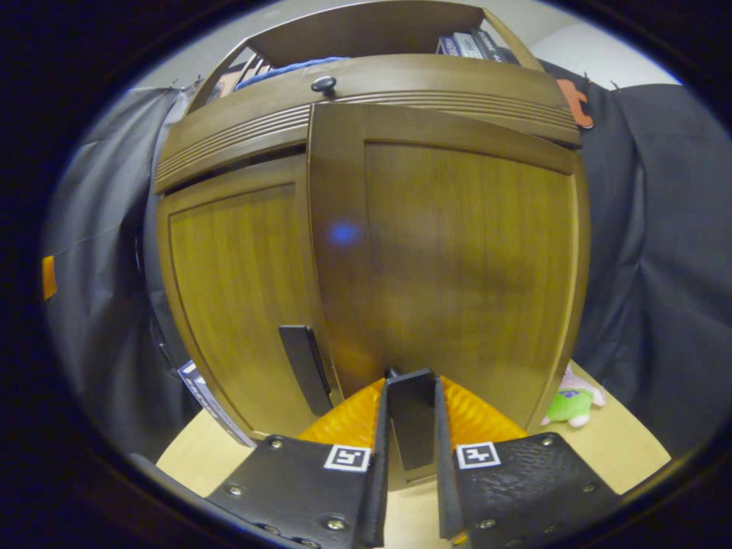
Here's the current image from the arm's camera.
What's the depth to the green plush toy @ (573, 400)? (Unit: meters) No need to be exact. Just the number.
0.31

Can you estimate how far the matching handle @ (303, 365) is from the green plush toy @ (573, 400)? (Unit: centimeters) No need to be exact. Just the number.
54

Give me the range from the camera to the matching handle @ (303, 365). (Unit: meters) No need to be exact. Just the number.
0.23

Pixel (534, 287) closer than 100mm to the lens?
Nope.

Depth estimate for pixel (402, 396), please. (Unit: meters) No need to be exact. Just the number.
0.13

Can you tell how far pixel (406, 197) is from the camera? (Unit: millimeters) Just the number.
153

